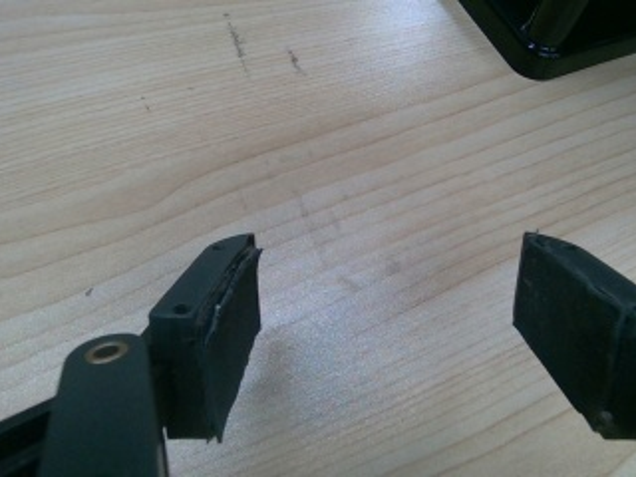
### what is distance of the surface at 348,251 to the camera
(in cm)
14.7

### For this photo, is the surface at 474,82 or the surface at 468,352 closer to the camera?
surface at 468,352

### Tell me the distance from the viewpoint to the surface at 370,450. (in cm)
12.1

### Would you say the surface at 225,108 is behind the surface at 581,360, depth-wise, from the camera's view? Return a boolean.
True

